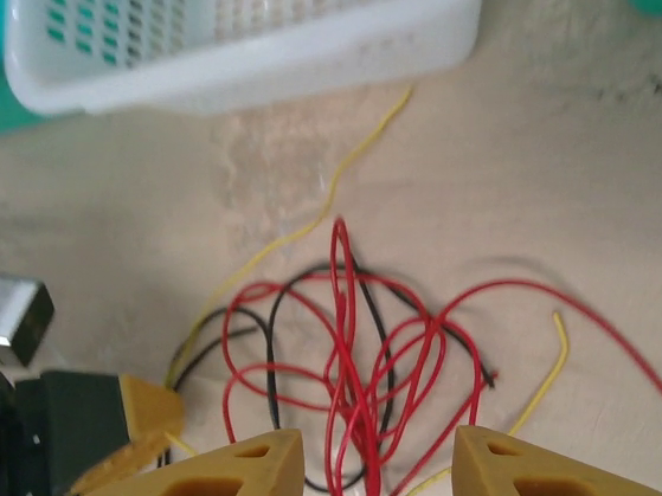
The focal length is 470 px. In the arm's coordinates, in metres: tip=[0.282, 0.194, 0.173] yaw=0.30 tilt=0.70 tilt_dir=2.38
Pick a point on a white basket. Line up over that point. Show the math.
White basket: at (92, 56)
Spot straight below the gripper: (499, 385)
Error right in the image ≈ -0.213 m
Error up in the image ≈ 0.185 m
Image right, in the arm's axes = (cos(yaw), sin(yaw)) = (cos(0.30), sin(0.30)) = (0.955, 0.296)
Image up, in the arm's axes = (-sin(yaw), cos(yaw)) = (-0.296, 0.955)
Move = error right * image right + error up * image up = -0.213 * (0.955, 0.296) + 0.185 * (-0.296, 0.955) = (-0.258, 0.114) m
Goal = tip + move = (0.282, 0.194) + (-0.258, 0.114) = (0.024, 0.308) m
Distance to move = sqrt((-0.258)^2 + 0.114^2) = 0.282 m
Lined up to begin with (within 0.02 m)? 0.282 >= 0.02, so no
